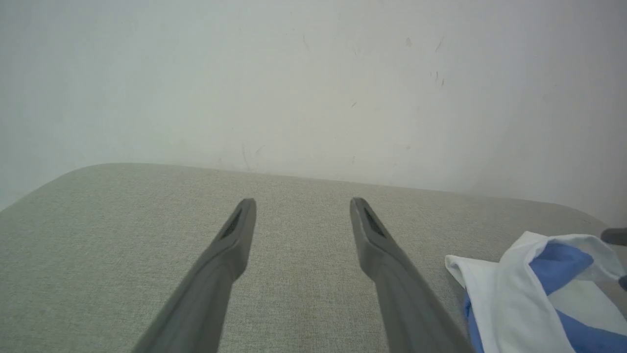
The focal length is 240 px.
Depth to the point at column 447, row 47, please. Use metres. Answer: Roughly 0.478 m.
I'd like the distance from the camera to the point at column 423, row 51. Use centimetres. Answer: It's 48.2 cm away.
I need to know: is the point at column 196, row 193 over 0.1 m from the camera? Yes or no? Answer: yes
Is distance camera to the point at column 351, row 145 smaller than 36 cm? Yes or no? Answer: no
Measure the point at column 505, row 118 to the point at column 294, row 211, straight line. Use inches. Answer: roughly 22.3 in
